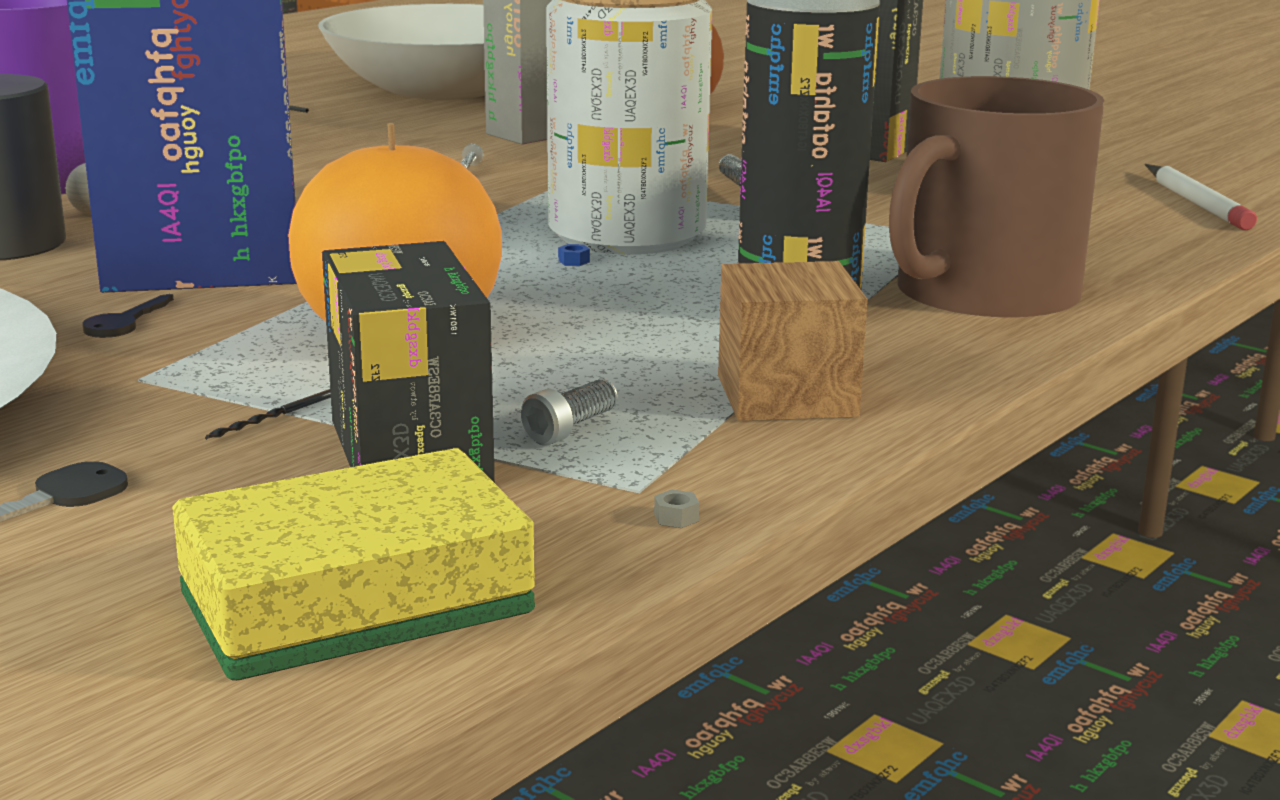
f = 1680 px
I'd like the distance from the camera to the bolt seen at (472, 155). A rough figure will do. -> 94 centimeters
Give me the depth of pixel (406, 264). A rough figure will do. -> 56 centimeters
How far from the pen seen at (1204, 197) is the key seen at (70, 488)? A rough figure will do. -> 60 centimeters
